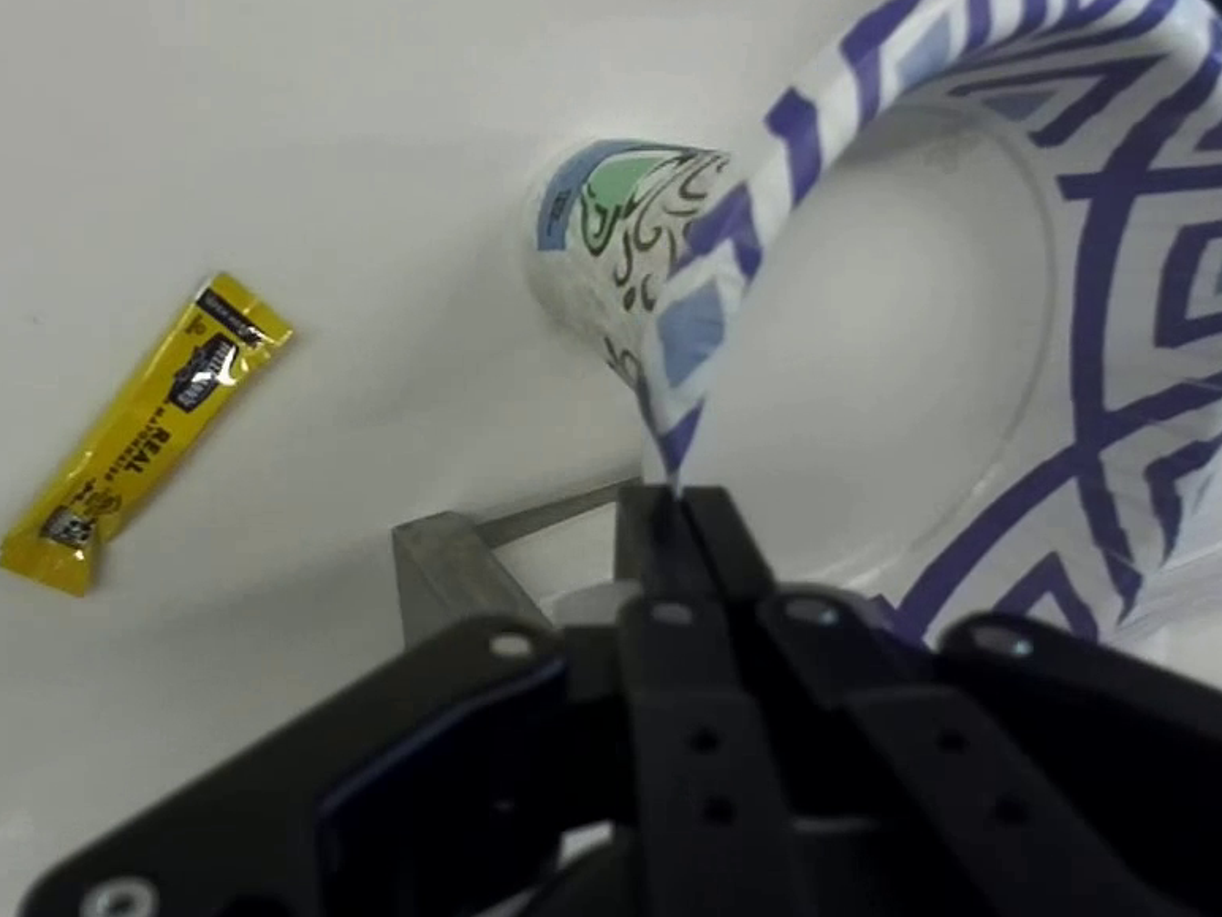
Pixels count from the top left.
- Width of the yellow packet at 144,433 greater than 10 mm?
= Yes.
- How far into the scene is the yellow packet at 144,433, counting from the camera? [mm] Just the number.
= 347
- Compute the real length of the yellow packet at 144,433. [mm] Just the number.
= 110
